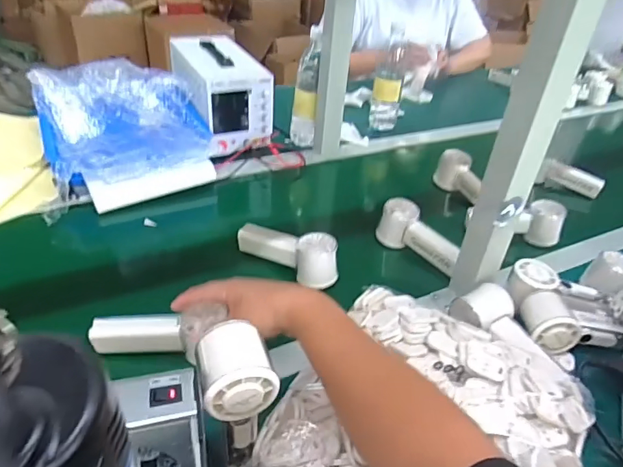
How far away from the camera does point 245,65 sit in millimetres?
882

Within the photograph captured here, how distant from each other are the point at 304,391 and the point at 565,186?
0.721 metres

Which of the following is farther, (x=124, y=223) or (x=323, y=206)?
(x=323, y=206)

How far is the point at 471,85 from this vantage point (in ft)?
4.112

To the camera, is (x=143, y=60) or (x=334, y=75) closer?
(x=334, y=75)

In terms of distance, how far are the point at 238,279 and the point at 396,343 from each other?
184mm

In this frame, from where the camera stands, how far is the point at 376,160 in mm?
1132

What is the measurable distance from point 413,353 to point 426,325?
0.041 meters

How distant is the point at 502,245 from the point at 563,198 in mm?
459

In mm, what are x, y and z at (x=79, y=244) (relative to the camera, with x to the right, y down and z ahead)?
(-350, 16, 727)

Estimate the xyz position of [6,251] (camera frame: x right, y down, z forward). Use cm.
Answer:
(-41.7, 2.5, 66.3)

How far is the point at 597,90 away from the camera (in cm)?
123.7

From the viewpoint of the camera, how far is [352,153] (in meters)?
0.999

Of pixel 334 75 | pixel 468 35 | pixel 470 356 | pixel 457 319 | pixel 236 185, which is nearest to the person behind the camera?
pixel 470 356

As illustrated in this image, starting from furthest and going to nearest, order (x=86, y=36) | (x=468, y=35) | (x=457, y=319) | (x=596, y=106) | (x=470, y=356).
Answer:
(x=86, y=36), (x=468, y=35), (x=596, y=106), (x=457, y=319), (x=470, y=356)

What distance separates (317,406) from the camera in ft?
1.499

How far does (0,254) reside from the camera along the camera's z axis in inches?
25.85

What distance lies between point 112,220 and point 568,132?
1.228 m

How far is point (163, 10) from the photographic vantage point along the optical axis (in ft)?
7.815

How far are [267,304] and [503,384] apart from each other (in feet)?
0.802

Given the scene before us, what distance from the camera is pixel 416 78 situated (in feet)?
3.891

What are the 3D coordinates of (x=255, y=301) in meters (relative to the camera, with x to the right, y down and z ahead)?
(-0.053, 0.064, 0.454)

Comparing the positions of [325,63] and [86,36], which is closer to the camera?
[325,63]
